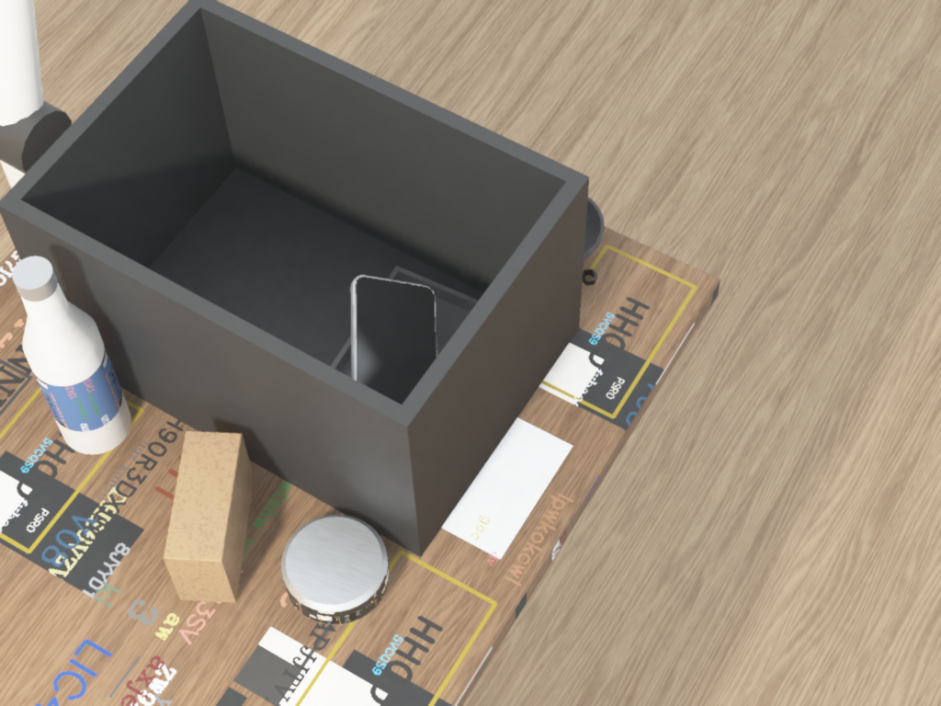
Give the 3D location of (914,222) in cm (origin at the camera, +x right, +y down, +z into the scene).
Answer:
(68.2, -20.1, 258.3)

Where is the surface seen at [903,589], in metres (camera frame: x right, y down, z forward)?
(0.583, 0.318, 2.265)

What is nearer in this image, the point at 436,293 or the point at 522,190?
the point at 522,190

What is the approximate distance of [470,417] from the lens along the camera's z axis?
132.2 centimetres

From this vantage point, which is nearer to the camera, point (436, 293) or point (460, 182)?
point (460, 182)

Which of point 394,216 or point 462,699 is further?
point 394,216

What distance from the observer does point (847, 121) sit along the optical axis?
2.688 meters

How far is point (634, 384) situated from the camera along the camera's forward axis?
1464mm

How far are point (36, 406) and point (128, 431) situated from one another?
8.7cm

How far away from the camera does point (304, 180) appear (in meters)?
1.539

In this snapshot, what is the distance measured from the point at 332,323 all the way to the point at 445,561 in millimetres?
253

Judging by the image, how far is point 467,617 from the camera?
135.4cm

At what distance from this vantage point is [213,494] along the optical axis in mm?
1325

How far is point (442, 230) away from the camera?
1.469 m

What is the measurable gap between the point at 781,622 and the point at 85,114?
4.181 feet

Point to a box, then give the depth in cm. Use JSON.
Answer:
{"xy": [209, 517], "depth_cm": 131.4}

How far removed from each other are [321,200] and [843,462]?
1091mm

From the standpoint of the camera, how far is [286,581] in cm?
133.8
